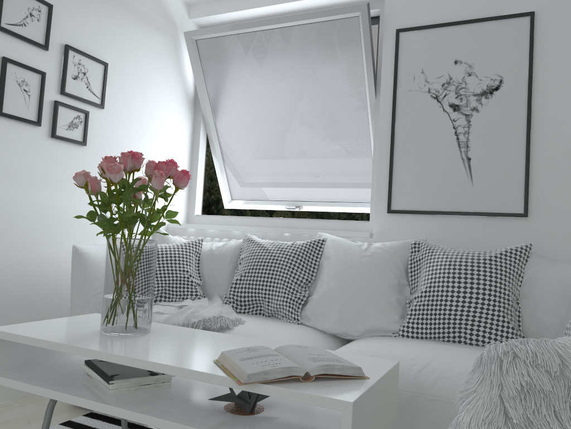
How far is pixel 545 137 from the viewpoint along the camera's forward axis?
2515 millimetres

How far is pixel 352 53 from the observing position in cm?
302

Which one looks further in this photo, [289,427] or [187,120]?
[187,120]

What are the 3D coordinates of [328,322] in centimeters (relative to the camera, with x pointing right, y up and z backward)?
(20, -50, -229)

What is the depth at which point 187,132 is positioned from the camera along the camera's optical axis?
11.7ft

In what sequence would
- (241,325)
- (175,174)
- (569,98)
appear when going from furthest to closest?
(569,98), (241,325), (175,174)

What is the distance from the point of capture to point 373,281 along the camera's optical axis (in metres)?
2.29

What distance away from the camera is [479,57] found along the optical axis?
267 centimetres

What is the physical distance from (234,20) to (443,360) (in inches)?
108

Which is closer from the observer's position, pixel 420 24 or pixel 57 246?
pixel 57 246

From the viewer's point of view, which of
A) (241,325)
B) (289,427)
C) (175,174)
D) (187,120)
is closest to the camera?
(289,427)

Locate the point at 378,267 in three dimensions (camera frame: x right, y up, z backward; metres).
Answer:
(0.44, -0.25, -2.33)

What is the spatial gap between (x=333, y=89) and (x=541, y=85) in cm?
119

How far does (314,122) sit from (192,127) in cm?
93

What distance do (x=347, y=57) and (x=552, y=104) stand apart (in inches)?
46.5

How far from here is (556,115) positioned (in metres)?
2.50

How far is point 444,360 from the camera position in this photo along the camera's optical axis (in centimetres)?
177

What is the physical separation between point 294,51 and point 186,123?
0.95 m

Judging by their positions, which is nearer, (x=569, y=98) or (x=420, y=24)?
(x=569, y=98)

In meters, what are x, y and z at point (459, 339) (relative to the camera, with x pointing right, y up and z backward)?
(0.72, -0.52, -2.05)

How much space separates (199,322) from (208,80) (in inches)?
78.1

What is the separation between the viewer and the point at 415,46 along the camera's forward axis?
9.27 feet

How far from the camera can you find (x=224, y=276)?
2.74 meters
